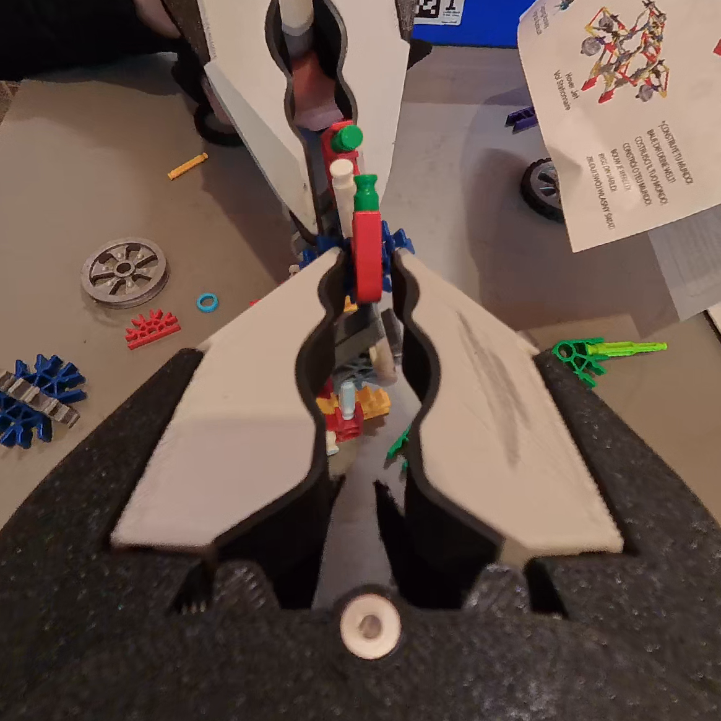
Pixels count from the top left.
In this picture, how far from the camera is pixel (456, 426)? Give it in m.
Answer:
0.081 m
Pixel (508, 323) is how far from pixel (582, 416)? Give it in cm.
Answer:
15.7 cm
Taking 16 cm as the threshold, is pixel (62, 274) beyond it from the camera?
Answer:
yes
